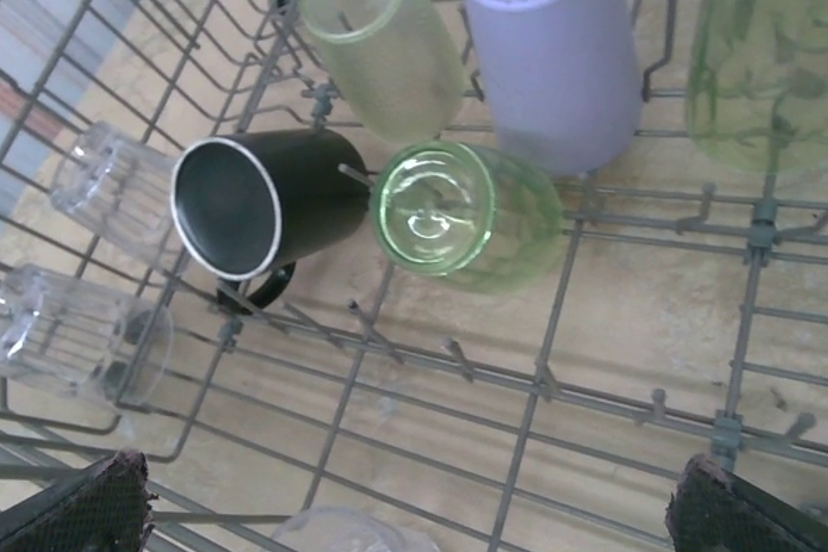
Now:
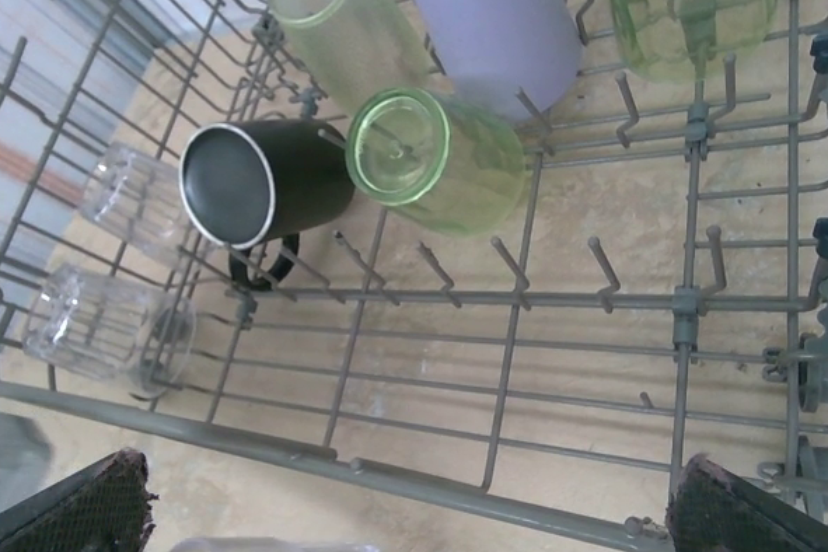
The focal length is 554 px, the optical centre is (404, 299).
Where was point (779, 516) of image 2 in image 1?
on the gripper
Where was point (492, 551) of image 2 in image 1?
out of view
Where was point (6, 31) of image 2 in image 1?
out of view
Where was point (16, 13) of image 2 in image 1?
out of view
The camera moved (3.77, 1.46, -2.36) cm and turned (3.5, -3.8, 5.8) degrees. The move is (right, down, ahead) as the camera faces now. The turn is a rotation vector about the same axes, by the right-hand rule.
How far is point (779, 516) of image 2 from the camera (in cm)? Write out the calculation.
Match in image 1: it moves with the camera, so can't triangulate
Depth ≈ 7.1 cm
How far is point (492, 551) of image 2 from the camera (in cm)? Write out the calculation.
Match in image 1: out of view, so can't triangulate
Depth ≈ 30.3 cm
